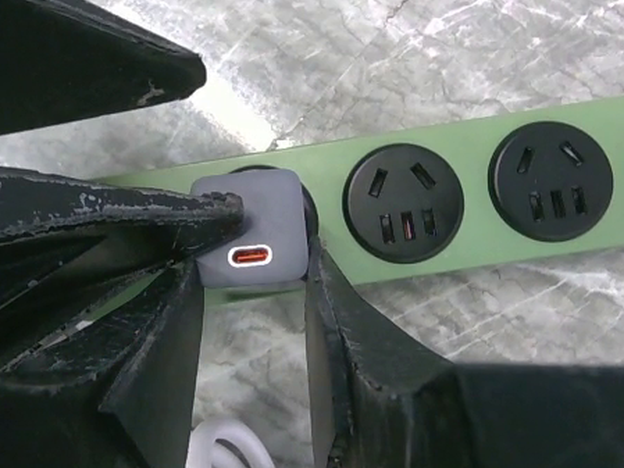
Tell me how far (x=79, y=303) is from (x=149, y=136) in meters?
0.107

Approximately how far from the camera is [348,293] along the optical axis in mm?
109

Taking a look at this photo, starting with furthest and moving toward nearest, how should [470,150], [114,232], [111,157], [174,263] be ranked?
[111,157]
[470,150]
[174,263]
[114,232]

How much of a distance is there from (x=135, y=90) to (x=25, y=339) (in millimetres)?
69

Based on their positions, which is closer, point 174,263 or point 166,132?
point 174,263

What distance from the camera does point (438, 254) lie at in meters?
0.170

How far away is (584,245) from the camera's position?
171 mm

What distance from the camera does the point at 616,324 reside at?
0.655 feet

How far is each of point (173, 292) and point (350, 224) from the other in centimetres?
7.3

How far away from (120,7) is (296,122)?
0.082 m

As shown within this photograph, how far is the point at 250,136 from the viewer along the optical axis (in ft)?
0.653

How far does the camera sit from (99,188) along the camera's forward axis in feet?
0.316

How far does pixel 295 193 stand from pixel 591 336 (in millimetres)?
129

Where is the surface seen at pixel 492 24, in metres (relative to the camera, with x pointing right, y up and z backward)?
(0.066, 0.077, -0.200)

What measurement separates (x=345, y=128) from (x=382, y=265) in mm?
57

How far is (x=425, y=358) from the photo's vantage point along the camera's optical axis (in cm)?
7.6

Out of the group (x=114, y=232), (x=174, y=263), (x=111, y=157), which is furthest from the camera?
(x=111, y=157)

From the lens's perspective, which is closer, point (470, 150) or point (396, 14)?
point (470, 150)

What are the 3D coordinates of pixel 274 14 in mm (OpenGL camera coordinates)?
(-14, 83, -200)

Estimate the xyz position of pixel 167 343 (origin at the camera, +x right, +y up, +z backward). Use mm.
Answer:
(-22, -17, -83)

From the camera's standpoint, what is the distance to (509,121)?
17.2 cm

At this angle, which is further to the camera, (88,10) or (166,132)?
(166,132)

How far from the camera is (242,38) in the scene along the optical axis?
0.199 m
